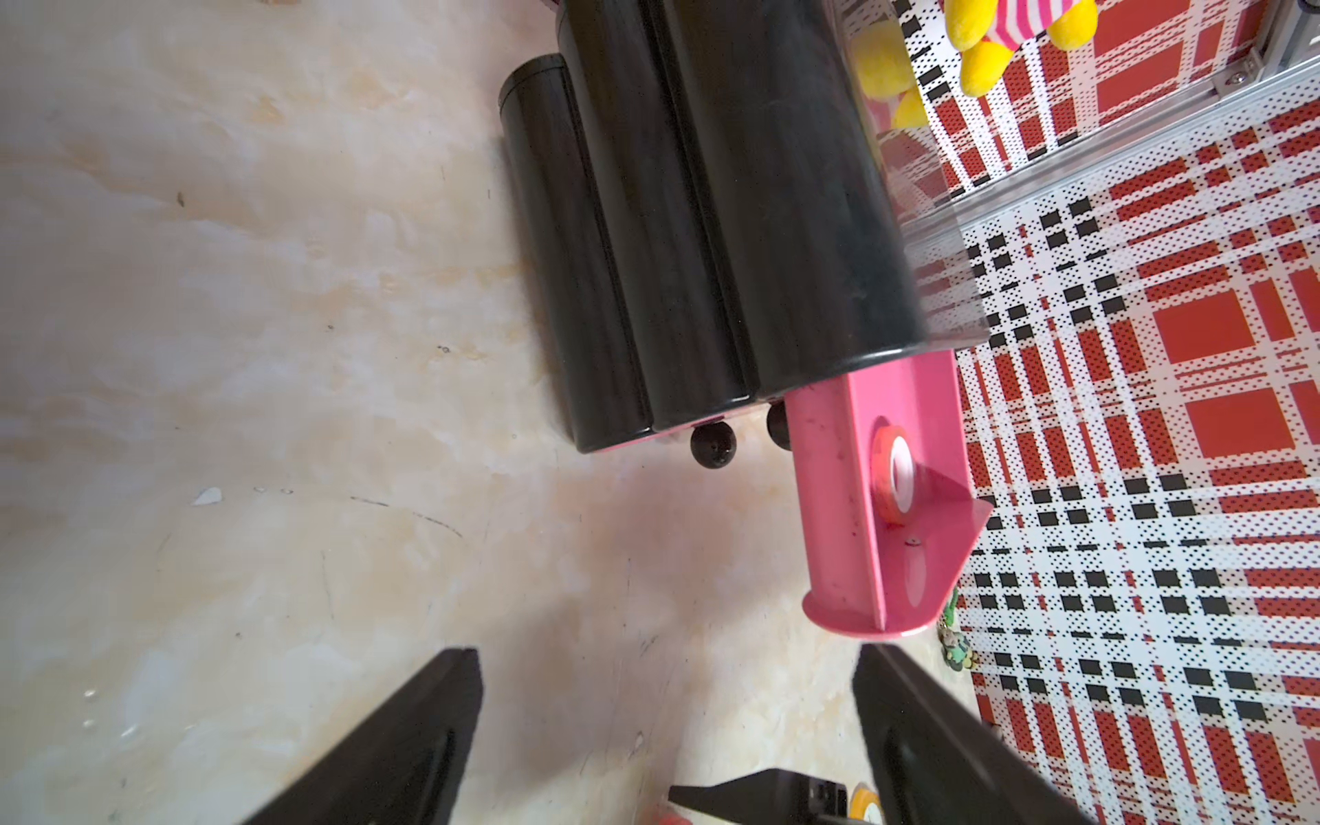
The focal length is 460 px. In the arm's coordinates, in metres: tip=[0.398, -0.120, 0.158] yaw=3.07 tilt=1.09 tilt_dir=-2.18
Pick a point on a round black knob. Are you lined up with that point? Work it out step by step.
Round black knob: at (711, 444)
Spot straight below the gripper: (418, 643)
Error right in the picture ≈ 0.145 m
Error up in the picture ≈ 0.105 m
Picture right, in the arm's axes = (cos(yaw), sin(yaw)) = (cos(3.07), sin(3.07)) = (-0.997, 0.072)
Picture up, in the arm's axes = (-sin(yaw), cos(yaw)) = (-0.072, -0.997)
Move = error right × picture right + error up × picture up = 0.145 × (-0.997, 0.072) + 0.105 × (-0.072, -0.997) = (-0.152, -0.094) m
Target = tip + move = (0.398, -0.120) + (-0.152, -0.094) = (0.246, -0.214) m
Length of the move = √((-0.152)² + (-0.094)²) = 0.179 m
Lined up (within 0.02 m)? 0.179 ≥ 0.02, so no
